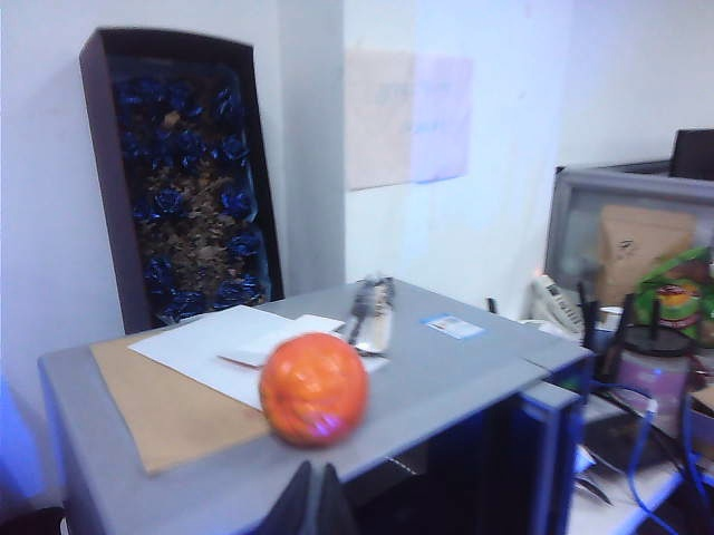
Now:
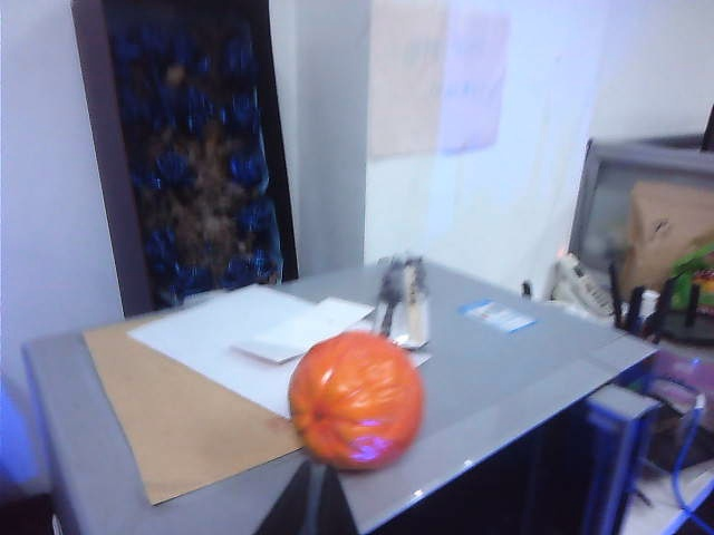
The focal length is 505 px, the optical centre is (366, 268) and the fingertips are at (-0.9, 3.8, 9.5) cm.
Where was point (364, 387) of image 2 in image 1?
[316, 375]
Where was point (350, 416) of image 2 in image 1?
[305, 398]
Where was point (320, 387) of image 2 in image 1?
[281, 375]
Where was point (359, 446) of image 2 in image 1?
[314, 423]
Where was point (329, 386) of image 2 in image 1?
[288, 374]
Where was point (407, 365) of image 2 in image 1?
[355, 358]
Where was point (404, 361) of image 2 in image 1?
[351, 355]
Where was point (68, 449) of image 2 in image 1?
[80, 437]
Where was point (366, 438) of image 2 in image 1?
[319, 416]
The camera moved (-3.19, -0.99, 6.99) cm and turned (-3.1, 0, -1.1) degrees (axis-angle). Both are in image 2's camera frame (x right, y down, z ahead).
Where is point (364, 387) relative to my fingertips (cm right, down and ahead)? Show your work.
Match in image 1: (316, 375)
Lens distortion: small
Corrected for the turn = (316, 375) rotated by (3.1, 0, 1.1) degrees = (315, 346)
Shift in x = 315 - 364 = -49 px
Pixels from centre = 315 - 366 = -51 px
Depth = (focal length * move right - pixels from centre * move ahead) / shift = (505 * (-3.19) - (-51) * 6.99) / (-49) = (-1610.95 - (-356.49)) / (-49) = -1254.46 / (-49) = 25.6 cm
Right of the camera = (x - centre x) * depth / focal length = (364 - 366) * 25.6 / 505 = -0.1 cm
Down from the camera = (y - centre y) * depth / focal length = (387 - 268) * 25.6 / 505 = 6.0 cm
Offset = (right, down, depth) - fingertips = (-0.1, 6.0, 25.6) - (-0.9, 3.8, 9.5) = (0.8, 2.2, 16.1) cm
If I closed now, would that point be between the fingertips? no
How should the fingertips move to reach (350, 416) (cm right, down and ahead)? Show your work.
Match in image 1: (305, 398)
Lens distortion: small
Corrected for the turn = (305, 398) rotated by (3.1, 0, 1.1) degrees = (304, 368)
Shift in y = 368 - 416 = -48 px
Pixels from centre = 368 - 268 = 100 px
Depth = (focal length * move down - pixels from centre * move ahead) / shift = (505 * (-0.99) - 100 * 6.99) / (-48) = (-499.95 - 699) / (-48) = -1198.95 / (-48) = 25.0 cm
Right of the camera = (x - centre x) * depth / focal length = (350 - 366) * 25.0 / 505 = -0.8 cm
Down from the camera = (y - centre y) * depth / focal length = (416 - 268) * 25.0 / 505 = 7.3 cm
Offset = (right, down, depth) - fingertips = (-0.8, 7.3, 25.0) - (-0.9, 3.8, 9.5) = (0.1, 3.5, 15.5) cm
If I closed now, would that point be between the fingertips? no
